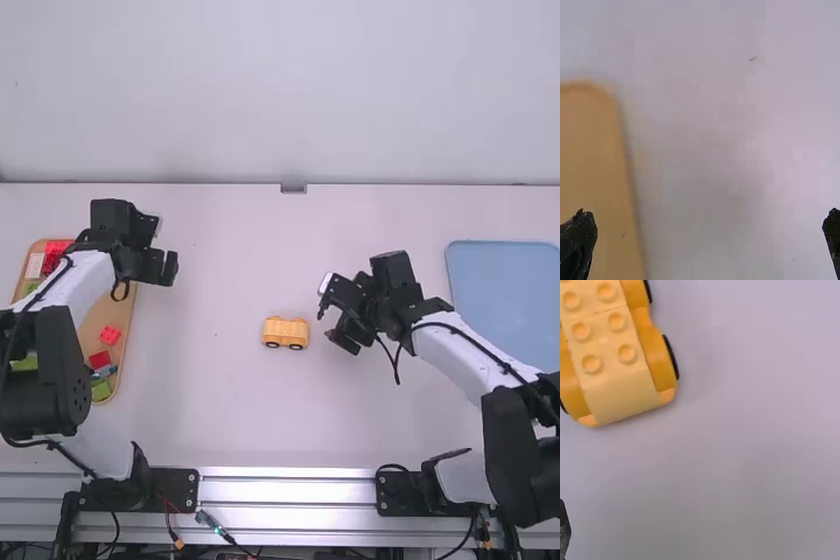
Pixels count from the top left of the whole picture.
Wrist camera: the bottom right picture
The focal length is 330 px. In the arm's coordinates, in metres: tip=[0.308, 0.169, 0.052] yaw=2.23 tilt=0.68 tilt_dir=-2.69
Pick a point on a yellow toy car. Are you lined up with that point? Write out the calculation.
Yellow toy car: at (606, 343)
Where the gripper would land if lowered straight down: (701, 492)
Offset right in the image ≈ -0.047 m
Offset up in the image ≈ 0.070 m
Image right, in the arm's axes = (cos(yaw), sin(yaw)) = (cos(2.23), sin(2.23)) = (-0.612, 0.790)
Image up, in the arm's axes = (-sin(yaw), cos(yaw)) = (-0.790, -0.612)
Move = offset right × image right + offset up × image up = -0.047 × (-0.612, 0.790) + 0.070 × (-0.790, -0.612) = (-0.027, -0.080) m
Goal = tip + move = (0.308, 0.169) + (-0.027, -0.080) = (0.281, 0.089) m
Distance to move = √((-0.027)² + (-0.080)²) = 0.084 m
Lined up (within 0.02 m)? 0.084 ≥ 0.02, so no
